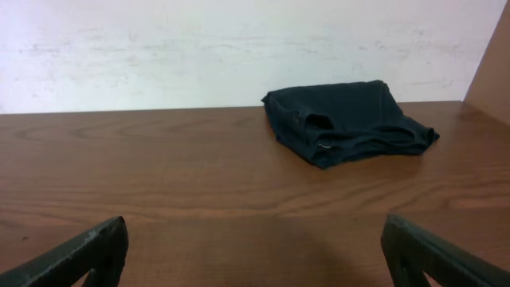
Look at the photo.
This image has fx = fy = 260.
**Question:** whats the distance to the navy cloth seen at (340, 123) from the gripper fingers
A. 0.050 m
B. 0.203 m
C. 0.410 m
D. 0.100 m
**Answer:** C. 0.410 m

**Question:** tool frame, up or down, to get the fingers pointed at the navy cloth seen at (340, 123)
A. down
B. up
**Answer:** A. down

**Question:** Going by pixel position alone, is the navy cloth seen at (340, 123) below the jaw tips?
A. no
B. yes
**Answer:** A. no

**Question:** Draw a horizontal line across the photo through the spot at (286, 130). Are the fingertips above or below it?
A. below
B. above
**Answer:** A. below

